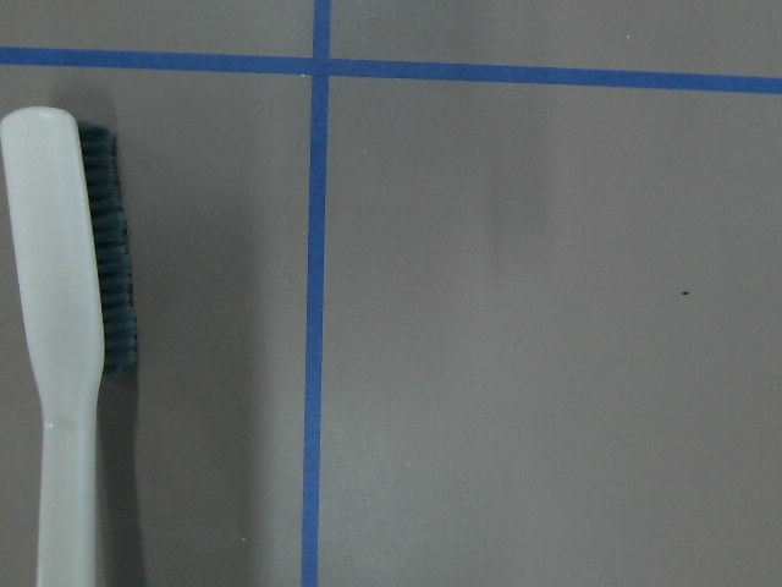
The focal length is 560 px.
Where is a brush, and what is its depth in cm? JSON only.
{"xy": [69, 225], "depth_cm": 28.8}
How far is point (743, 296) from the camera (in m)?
0.356
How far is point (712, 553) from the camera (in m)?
0.363
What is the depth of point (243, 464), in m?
0.346
